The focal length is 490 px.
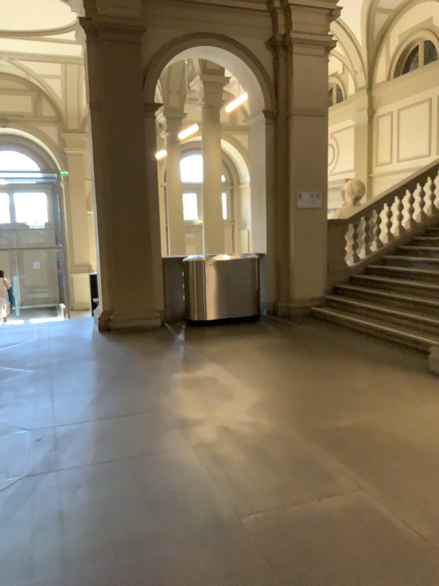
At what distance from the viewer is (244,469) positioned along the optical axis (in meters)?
2.91

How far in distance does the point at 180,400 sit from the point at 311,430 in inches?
45.5

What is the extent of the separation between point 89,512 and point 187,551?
0.61 meters

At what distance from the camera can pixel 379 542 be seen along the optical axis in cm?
222

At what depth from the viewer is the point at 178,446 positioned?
323cm

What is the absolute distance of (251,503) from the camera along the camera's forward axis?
255 cm

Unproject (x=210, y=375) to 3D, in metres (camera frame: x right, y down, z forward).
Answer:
(-0.10, 0.81, 4.73)

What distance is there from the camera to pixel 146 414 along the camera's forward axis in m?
3.81

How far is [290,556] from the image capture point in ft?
7.02

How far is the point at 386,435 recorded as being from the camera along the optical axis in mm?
3338

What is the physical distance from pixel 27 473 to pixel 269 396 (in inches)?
78.6

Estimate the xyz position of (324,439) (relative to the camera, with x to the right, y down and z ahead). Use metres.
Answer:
(0.70, 0.99, 3.29)

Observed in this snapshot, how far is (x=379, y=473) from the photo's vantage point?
2.82 metres

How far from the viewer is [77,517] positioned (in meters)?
2.47

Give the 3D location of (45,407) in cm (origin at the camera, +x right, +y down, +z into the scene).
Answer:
(-143, 95, 402)
